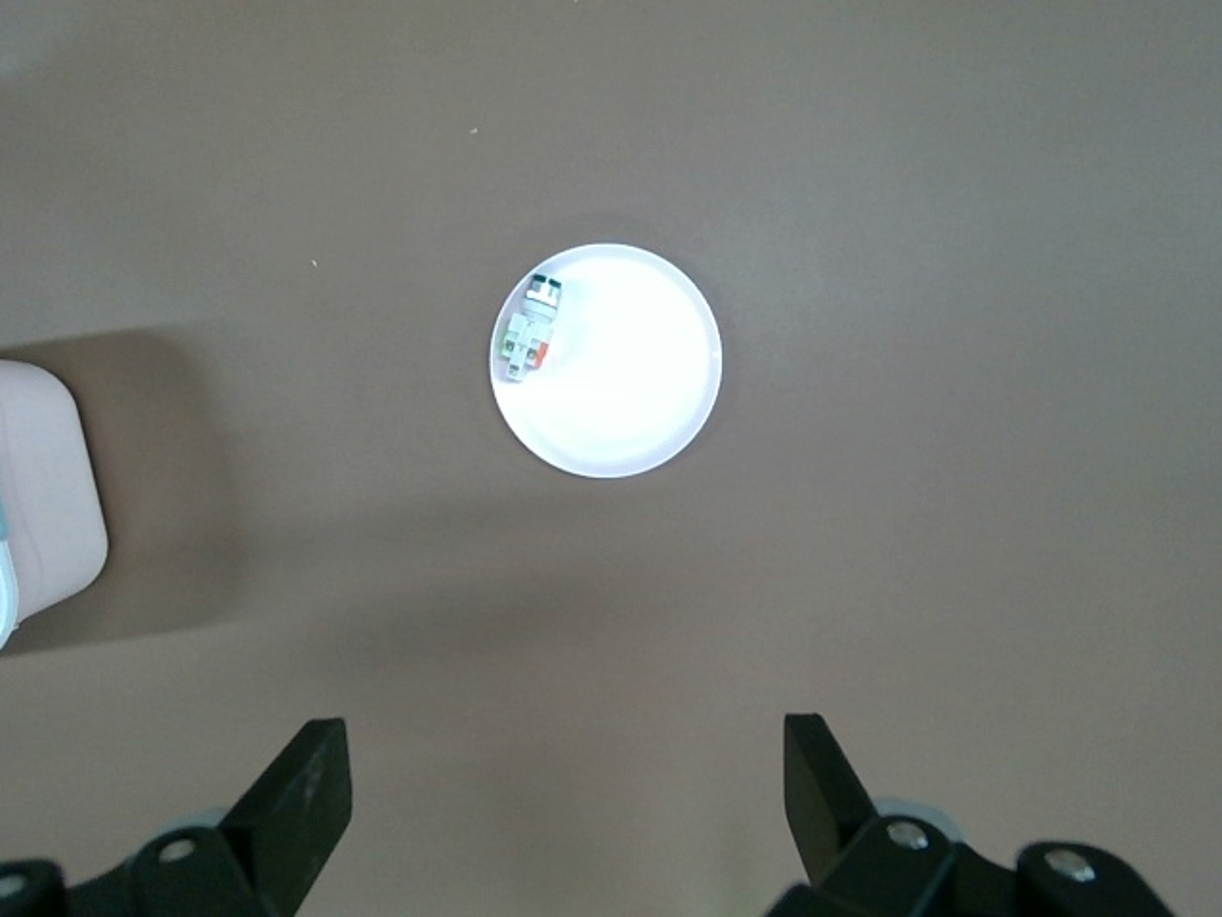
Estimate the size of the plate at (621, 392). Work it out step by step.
Real size ≈ 18.4 cm
Edges: (605, 245), (605, 476)
Size in pixels = 476 - 245 = 231 px
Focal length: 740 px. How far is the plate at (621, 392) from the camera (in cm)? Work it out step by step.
Distance = focal length * real size / size in pixels = 740 * 18.4 / 231 = 58.9 cm
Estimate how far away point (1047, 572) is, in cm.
61.6
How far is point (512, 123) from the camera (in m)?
0.58
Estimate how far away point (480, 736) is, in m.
0.64
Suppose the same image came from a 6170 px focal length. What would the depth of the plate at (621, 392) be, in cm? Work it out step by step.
Distance = focal length * real size / size in pixels = 6170 * 18.4 / 231 = 491.5 cm
